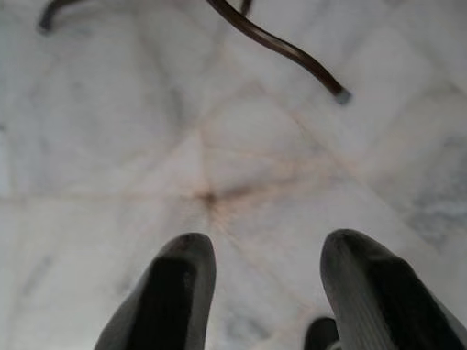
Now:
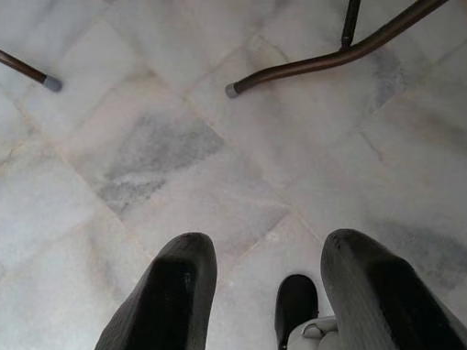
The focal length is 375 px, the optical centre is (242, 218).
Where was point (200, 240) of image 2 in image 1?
on the gripper
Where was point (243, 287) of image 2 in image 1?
hidden
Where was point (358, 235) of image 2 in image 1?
on the gripper
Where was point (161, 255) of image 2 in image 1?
on the gripper
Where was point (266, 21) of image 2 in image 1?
out of view
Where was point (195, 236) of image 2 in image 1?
on the gripper
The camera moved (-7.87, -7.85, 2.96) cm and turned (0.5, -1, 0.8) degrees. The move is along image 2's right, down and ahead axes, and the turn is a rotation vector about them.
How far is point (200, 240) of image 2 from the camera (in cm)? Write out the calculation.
Same point in image 1: it moves with the camera, so can't triangulate
Depth ~ 9.3 cm
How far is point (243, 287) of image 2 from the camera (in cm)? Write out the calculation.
Same point in image 1: hidden, so can't triangulate
Depth ~ 64.2 cm
